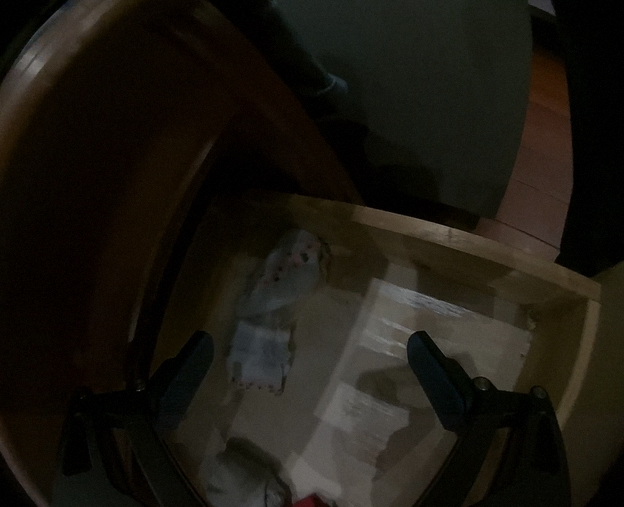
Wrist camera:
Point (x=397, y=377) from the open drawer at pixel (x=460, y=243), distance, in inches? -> 4.0 in
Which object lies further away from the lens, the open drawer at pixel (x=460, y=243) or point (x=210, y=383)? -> point (x=210, y=383)
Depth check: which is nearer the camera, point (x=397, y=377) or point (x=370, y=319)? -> point (x=397, y=377)
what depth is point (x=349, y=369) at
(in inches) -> 6.6 in
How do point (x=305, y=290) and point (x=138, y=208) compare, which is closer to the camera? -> point (x=138, y=208)
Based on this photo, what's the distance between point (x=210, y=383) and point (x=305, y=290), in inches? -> 6.1 in
